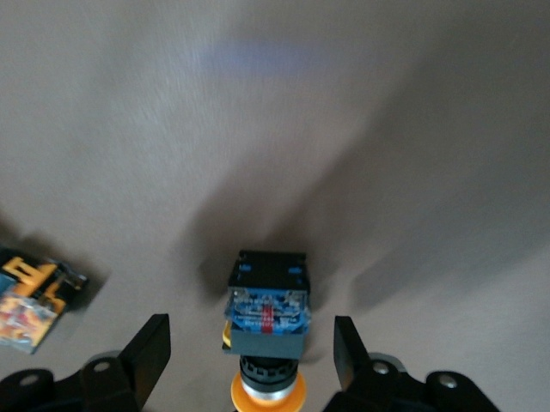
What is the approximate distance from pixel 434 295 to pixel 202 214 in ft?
0.394

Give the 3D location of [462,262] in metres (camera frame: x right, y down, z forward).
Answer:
(0.087, 0.026, 0.154)

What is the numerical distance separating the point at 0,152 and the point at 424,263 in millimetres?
204

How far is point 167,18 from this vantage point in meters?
0.123

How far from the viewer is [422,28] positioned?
0.386 feet

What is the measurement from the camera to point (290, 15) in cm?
12.0

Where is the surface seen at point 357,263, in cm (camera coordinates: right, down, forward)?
(3.9, 2.7, 16.0)

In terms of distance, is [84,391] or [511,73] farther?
[511,73]

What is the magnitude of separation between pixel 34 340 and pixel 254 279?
0.400 feet

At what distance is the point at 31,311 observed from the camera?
0.162m

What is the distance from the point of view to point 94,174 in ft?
0.501

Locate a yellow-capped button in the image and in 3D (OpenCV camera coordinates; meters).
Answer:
[267,322], at (-0.004, 0.049, 0.142)

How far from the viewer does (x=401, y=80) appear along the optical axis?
125mm

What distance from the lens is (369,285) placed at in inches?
6.46

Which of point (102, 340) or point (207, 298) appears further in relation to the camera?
point (102, 340)

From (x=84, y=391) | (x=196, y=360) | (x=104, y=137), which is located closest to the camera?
(x=84, y=391)

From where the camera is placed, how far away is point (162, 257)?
0.169 meters

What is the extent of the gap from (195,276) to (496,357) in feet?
0.543
